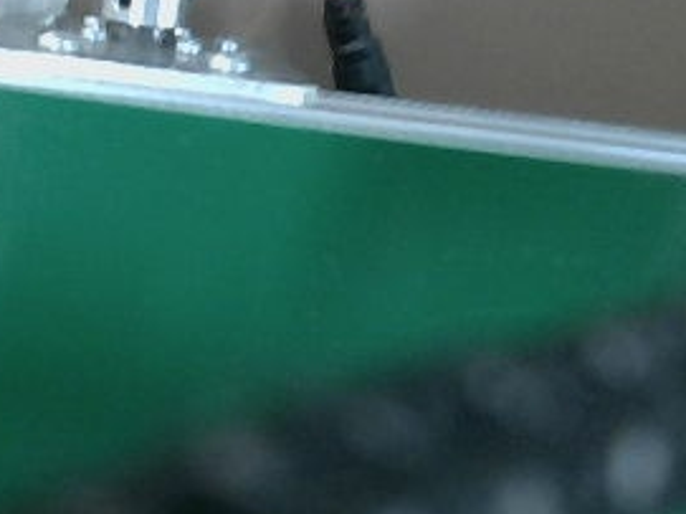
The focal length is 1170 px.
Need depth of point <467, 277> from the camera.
Its depth is about 6.9in.
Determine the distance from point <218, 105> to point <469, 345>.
roughly 2.0in
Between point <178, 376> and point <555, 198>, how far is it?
About 2.3in, straight-line.
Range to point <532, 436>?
5.2in, roughly.
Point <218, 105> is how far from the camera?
Roughly 6.3in from the viewpoint.
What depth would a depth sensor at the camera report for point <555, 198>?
It's roughly 6.8in from the lens.
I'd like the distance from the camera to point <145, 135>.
The camera is 6.2in from point <145, 135>.
